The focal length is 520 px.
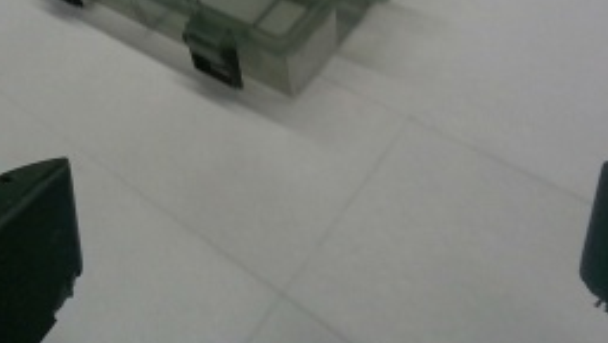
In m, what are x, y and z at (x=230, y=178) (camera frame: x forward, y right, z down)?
(0.219, -0.031, 0.003)

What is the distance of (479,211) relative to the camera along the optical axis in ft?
0.655

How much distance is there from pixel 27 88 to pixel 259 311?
0.566 ft

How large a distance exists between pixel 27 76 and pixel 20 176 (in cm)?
21.5

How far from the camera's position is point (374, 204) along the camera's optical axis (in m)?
0.206

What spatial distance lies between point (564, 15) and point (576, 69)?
0.033 metres

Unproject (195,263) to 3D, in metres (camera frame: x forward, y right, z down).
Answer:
(0.202, -0.043, 0.036)

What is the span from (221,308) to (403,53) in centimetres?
14.0

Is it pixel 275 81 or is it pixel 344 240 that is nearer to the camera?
pixel 344 240

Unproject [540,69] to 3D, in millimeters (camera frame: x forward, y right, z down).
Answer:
(229, 104, -45)

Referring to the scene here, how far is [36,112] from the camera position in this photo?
0.250m

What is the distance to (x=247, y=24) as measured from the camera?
0.202m

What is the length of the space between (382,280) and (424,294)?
0.016 meters

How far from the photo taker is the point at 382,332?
182mm

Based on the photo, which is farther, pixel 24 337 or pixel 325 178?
pixel 325 178

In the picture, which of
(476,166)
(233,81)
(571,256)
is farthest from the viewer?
(233,81)

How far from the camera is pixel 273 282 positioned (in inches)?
7.68

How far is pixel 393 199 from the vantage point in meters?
0.206

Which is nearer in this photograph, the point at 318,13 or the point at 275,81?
the point at 318,13

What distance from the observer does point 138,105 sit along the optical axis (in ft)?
0.803

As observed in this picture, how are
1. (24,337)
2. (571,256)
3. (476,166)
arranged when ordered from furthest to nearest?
(476,166)
(571,256)
(24,337)

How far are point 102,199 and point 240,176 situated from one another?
0.201 feet

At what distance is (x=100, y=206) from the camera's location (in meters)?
0.220
